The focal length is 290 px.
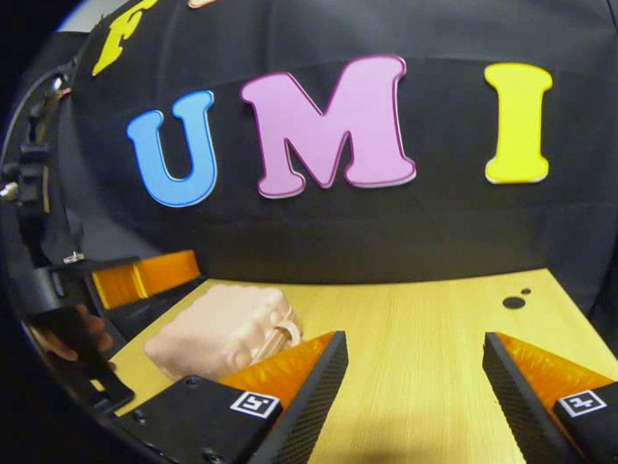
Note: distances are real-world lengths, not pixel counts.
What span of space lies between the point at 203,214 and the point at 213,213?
3.8 cm

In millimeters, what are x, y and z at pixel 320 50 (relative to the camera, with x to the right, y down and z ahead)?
(-14, -431, 493)

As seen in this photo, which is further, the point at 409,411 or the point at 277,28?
the point at 277,28

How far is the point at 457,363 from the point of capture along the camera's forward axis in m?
0.419

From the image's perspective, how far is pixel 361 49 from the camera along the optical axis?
46.9cm

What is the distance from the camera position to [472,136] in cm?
47.8

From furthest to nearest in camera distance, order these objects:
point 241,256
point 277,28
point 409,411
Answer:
point 241,256
point 277,28
point 409,411

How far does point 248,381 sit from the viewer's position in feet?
0.330

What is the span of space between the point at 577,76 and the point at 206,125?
36.10 inches

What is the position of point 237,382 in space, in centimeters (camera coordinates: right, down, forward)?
(-3.5, 6.8, 9.9)

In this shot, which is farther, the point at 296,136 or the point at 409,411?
the point at 296,136

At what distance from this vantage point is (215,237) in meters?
0.807

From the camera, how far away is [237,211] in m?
0.728

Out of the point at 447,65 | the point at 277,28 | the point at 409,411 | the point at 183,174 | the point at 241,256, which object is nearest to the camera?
the point at 409,411

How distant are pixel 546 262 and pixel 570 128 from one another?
42.1cm

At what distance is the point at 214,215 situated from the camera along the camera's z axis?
0.754 m

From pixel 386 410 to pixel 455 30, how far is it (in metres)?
0.847

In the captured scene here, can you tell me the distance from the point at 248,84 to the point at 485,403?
0.852 meters

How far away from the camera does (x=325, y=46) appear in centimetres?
48.6

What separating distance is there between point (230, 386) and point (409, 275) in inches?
27.13

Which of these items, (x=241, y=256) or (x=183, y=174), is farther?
(x=241, y=256)

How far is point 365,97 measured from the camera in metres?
0.505

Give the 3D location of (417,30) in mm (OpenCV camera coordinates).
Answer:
(179, -481, 417)
